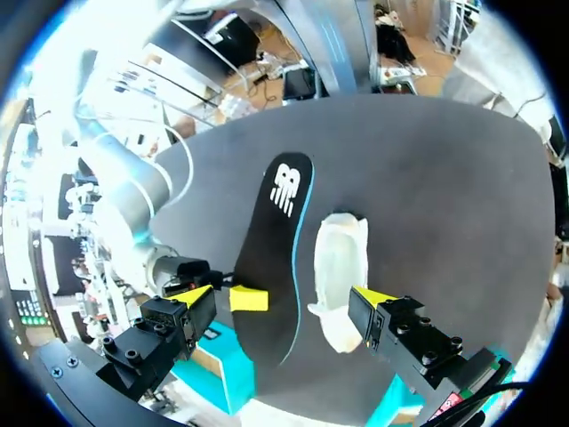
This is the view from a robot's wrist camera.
how wide the white logo located at column 287, row 178 is (cm)?
Answer:
2.5 cm
What's the distance from my viewpoint to the white logo located at column 287, row 178 (cm)?
Answer:
20.6 cm
